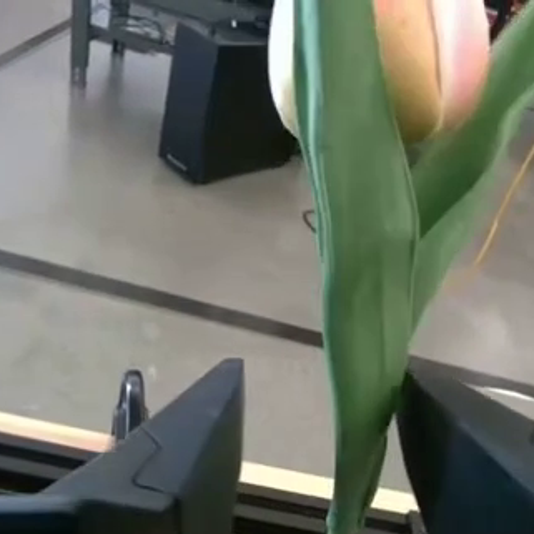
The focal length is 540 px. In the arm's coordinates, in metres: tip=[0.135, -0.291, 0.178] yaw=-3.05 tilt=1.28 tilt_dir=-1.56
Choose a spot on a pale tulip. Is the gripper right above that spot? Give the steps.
Pale tulip: pixel (420, 67)
Spot straight below the gripper: (333, 386)
Gap right in the picture ≈ -0.006 m (measured in the arm's xy plane; from this camera angle, the point appears right of the landing spot)
Gap up in the picture ≈ 0.007 m
Picture right, in the arm's axes = (cos(yaw), sin(yaw)) = (cos(-3.05), sin(-3.05)) = (-0.996, -0.091)
Picture up, in the arm's axes = (-sin(yaw), cos(yaw)) = (0.091, -0.996)
Move = gap right × picture right + gap up × picture up = -0.006 × (-0.996, -0.091) + 0.007 × (0.091, -0.996) = (0.007, -0.006) m
Target = tip + move = (0.135, -0.291) + (0.007, -0.006) = (0.142, -0.297) m
Length of the move = √(0.007² + (-0.006)²) = 0.009 m
Lined up (within 0.02 m)? 0.009 < 0.02, so yes
